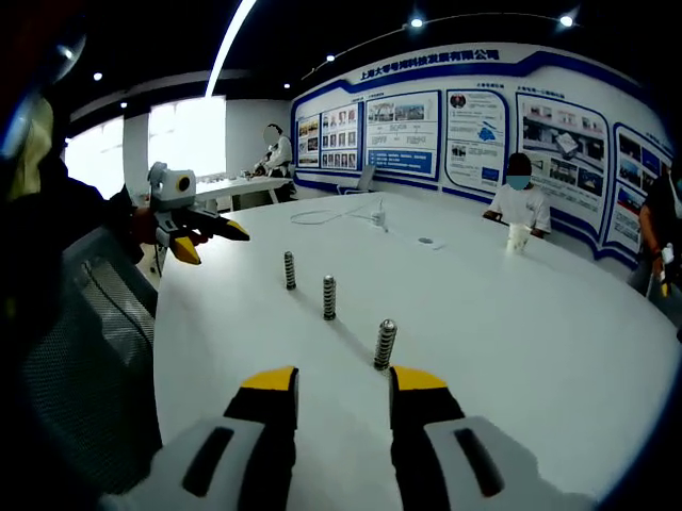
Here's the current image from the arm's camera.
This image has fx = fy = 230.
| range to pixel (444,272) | 1.3 feet |
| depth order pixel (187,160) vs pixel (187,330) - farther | pixel (187,160) |
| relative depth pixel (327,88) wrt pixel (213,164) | -2.1 feet |
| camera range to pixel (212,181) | 11.2 feet |
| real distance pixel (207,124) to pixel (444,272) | 16.4 feet |
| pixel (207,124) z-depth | 10.6 feet |
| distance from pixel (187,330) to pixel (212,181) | 13.8 feet |
